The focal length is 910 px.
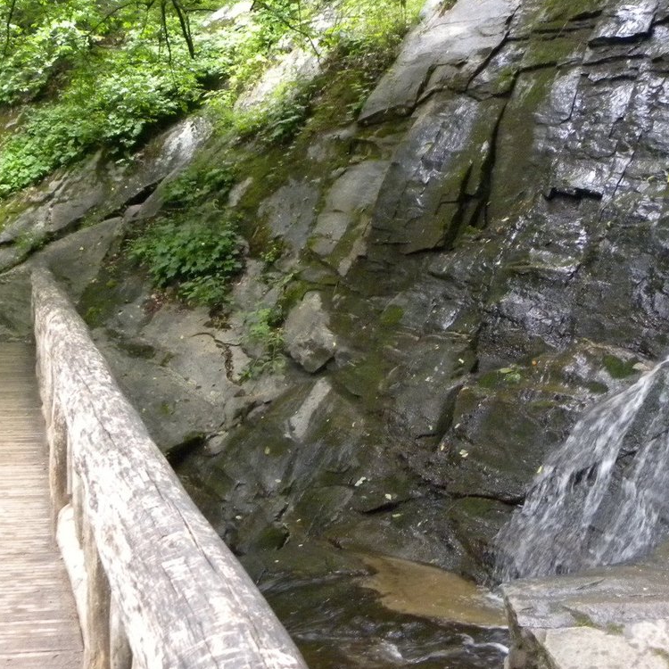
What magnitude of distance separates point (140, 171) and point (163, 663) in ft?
39.5

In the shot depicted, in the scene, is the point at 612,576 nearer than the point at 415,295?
Yes

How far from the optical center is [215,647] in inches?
73.1

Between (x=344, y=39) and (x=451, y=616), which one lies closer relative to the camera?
(x=451, y=616)

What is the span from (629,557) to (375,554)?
198cm

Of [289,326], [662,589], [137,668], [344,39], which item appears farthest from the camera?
[344,39]

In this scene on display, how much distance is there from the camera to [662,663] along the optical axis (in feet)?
13.8

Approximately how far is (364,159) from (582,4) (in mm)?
2814

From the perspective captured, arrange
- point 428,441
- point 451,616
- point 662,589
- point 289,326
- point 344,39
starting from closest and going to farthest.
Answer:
point 662,589 → point 451,616 → point 428,441 → point 289,326 → point 344,39

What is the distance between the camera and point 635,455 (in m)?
6.77

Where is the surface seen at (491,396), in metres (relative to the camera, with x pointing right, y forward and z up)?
(1.34, 7.81, -0.52)

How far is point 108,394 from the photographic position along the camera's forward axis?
12.6ft

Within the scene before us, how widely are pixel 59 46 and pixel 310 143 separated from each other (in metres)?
4.25

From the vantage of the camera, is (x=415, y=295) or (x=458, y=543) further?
(x=415, y=295)

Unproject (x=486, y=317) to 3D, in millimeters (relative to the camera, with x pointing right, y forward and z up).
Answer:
(1396, 8390, 164)

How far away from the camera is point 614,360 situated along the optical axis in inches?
299

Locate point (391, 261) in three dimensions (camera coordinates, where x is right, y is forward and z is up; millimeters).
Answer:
(570, 9147, 736)

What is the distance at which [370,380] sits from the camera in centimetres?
850

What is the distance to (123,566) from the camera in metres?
2.46

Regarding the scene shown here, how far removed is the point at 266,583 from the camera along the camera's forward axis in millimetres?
7196

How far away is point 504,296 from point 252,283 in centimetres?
319

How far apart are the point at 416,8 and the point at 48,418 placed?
7906 mm

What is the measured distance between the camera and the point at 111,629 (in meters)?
2.85
